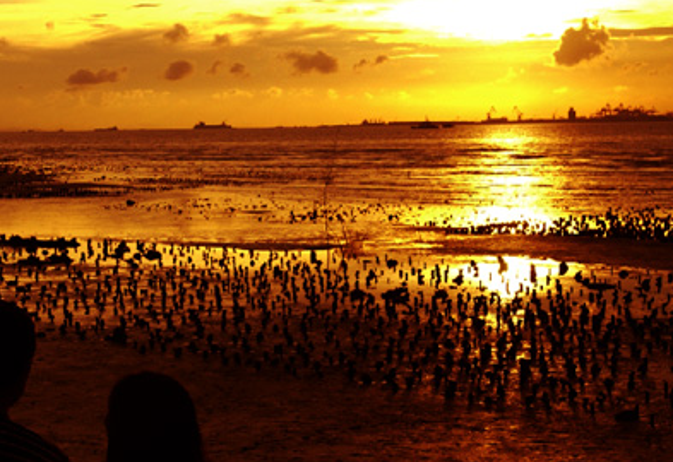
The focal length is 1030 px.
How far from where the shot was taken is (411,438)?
11.9 metres

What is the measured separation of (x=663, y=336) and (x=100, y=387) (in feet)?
30.2

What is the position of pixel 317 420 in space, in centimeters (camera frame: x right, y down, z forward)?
(-23, 231, 1262)

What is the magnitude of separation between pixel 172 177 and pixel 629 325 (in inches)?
2440

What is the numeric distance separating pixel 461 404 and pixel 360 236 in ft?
67.1

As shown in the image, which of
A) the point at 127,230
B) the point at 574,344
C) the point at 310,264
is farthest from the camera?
the point at 127,230

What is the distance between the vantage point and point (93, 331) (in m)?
17.5

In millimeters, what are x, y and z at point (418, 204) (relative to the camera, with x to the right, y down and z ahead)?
(3908, -1261, 49256)

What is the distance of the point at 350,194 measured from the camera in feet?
185

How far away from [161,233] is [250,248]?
6.07 meters

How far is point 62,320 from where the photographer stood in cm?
1864

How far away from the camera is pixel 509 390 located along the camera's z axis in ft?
45.5

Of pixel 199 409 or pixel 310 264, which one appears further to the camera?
pixel 310 264

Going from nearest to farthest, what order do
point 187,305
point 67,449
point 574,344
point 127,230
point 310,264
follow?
point 67,449
point 574,344
point 187,305
point 310,264
point 127,230

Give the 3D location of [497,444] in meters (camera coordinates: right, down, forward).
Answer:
(1.82, 2.41, 11.72)

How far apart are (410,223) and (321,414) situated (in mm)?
26767

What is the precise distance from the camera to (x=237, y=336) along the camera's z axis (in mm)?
16741

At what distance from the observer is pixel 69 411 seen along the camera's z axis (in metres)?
12.8

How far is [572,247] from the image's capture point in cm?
3069

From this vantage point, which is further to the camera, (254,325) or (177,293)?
(177,293)

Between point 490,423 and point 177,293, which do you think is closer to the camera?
point 490,423

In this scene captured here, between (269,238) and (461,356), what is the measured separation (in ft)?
58.3

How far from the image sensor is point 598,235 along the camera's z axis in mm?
33670
